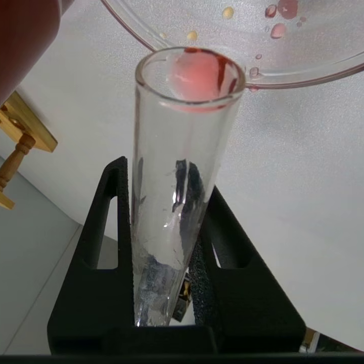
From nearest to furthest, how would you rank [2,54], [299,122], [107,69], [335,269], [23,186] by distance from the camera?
[2,54] < [299,122] < [107,69] < [335,269] < [23,186]

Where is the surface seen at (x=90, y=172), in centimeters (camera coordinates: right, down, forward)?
(-10.9, -1.2, 37.7)

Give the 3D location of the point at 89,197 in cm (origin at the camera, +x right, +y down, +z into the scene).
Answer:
(-14.2, 2.4, 48.7)

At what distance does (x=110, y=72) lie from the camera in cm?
19.6

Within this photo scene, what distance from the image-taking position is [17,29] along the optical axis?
0.108 meters

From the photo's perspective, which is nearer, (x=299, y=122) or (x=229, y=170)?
(x=299, y=122)

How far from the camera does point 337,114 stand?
156 mm

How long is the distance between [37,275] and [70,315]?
2.339ft

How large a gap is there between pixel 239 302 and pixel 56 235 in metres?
0.716

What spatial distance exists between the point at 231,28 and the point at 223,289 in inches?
3.23

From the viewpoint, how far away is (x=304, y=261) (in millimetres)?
322

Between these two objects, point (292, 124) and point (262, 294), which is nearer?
point (262, 294)

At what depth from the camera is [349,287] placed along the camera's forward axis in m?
0.326

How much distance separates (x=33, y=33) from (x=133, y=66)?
7.1cm

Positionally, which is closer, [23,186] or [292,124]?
[292,124]

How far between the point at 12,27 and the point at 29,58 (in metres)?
0.019

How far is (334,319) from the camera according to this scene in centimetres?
43.8

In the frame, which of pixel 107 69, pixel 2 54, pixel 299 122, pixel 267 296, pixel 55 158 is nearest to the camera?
pixel 267 296

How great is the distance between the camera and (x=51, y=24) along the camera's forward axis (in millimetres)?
127

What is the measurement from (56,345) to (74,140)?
27.4cm

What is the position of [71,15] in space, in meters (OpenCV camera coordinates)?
(-0.058, -0.089, 0.165)

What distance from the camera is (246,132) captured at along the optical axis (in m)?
0.193

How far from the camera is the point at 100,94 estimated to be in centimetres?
22.0
